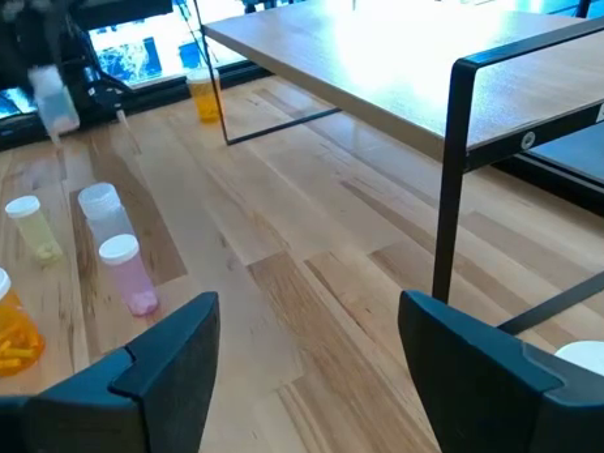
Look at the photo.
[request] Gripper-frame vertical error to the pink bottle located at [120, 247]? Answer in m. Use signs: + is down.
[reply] 0.054
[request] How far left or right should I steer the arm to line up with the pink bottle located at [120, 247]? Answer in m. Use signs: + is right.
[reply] -0.119
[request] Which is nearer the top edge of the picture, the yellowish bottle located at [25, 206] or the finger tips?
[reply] the yellowish bottle located at [25, 206]
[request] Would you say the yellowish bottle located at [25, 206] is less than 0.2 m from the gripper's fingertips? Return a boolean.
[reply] false
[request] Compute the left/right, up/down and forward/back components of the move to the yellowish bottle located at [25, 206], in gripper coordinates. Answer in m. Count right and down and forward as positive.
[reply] [-0.228, 0.047, 0.254]
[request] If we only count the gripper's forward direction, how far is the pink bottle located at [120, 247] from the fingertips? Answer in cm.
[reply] 17.7
